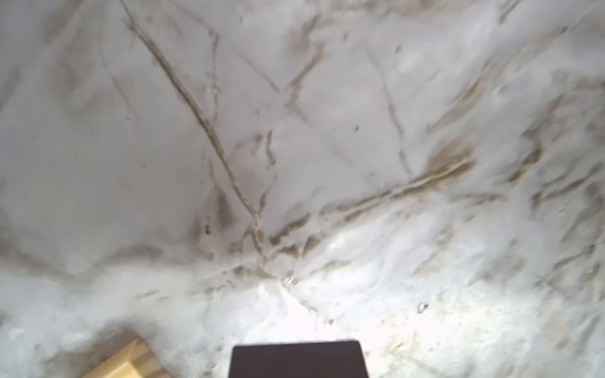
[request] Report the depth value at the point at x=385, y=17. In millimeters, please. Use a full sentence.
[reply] The distance between the lens and the point at x=385, y=17 is 138 mm.
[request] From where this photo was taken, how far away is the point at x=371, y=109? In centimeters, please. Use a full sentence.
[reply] Seen from the camera, the point at x=371, y=109 lies at a depth of 14.3 cm.
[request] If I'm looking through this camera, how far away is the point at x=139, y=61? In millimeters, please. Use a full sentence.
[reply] From the viewpoint of this photo, the point at x=139, y=61 is 131 mm away.
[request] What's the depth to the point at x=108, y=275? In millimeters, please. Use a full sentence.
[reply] The point at x=108, y=275 appears at a camera distance of 142 mm.
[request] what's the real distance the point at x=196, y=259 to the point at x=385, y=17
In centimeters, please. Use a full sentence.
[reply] The actual distance between the point at x=196, y=259 and the point at x=385, y=17 is close to 10.0 cm.
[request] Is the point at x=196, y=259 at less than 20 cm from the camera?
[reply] Yes.
